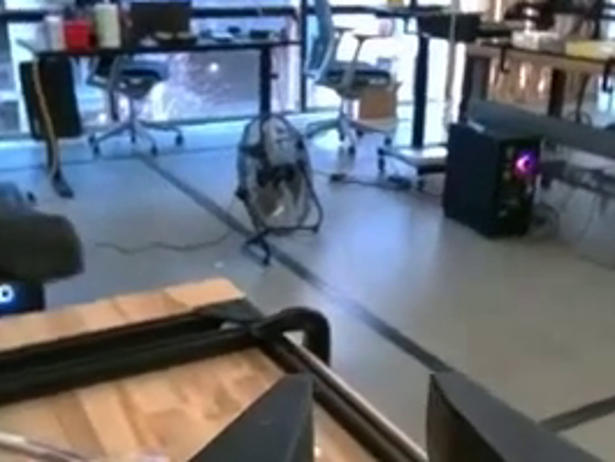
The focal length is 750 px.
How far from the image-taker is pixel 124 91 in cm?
462.2

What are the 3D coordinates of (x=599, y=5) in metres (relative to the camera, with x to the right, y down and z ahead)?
(1.375, -1.054, 3.612)

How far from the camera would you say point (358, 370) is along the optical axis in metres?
2.40

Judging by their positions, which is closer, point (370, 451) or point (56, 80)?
point (370, 451)

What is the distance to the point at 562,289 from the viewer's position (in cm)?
301.3

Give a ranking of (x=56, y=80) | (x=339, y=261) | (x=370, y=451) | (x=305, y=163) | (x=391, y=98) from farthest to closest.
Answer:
(x=391, y=98) → (x=56, y=80) → (x=305, y=163) → (x=339, y=261) → (x=370, y=451)

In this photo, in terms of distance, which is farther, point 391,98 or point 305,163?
point 391,98

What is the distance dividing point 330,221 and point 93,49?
1.49m

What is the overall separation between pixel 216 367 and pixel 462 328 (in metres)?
2.09

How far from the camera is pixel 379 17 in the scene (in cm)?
451.4

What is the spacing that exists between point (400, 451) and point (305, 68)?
4.39 metres

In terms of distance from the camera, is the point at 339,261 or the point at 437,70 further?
the point at 437,70

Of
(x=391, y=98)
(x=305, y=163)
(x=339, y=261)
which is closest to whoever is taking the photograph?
(x=339, y=261)

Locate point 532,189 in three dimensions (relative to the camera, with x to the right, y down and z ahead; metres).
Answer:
(1.041, -0.190, 3.516)

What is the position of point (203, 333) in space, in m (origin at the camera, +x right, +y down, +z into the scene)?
(-0.105, 0.103, 0.754)

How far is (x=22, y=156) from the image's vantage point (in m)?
4.60

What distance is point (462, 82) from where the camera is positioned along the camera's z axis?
4.00m

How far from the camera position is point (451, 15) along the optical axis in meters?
3.94

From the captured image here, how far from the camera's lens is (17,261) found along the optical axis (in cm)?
30.8

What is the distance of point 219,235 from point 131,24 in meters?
1.25

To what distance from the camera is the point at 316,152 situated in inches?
193.22

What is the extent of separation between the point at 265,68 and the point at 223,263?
1771mm

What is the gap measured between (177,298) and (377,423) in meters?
0.35
